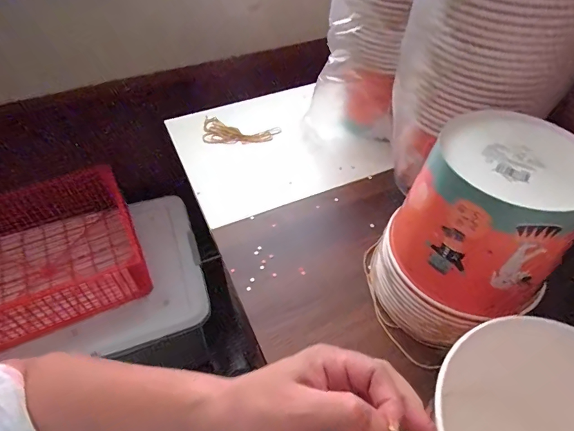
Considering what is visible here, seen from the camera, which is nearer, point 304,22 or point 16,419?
point 16,419

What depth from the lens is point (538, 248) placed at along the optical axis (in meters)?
0.297

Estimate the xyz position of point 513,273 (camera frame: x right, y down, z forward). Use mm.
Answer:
(190, 49, 316)

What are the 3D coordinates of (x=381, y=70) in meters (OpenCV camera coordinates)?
(0.139, -0.213, 0.553)

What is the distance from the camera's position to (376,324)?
44.4 centimetres

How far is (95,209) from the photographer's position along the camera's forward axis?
105.6cm

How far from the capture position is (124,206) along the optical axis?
3.465 feet

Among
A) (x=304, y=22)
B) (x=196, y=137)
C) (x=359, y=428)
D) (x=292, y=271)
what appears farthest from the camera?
(x=304, y=22)

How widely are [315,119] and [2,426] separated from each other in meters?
0.566

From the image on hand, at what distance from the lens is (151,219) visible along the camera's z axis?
112.6 cm

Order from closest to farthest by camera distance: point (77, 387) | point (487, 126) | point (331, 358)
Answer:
point (331, 358), point (77, 387), point (487, 126)

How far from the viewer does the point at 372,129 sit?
638 mm

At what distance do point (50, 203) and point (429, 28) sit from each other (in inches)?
39.19

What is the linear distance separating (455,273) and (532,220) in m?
0.085

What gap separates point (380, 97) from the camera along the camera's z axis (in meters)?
0.591

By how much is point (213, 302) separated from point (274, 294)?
0.463 metres

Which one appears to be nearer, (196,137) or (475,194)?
(475,194)

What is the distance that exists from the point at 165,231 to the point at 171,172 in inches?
7.10

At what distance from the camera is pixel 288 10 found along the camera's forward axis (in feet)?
3.255

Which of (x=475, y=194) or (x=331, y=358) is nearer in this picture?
(x=331, y=358)

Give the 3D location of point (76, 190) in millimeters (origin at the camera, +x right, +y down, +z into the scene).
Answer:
(-556, -67, 983)

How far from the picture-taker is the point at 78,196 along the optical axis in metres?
1.003

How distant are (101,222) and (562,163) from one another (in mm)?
1034
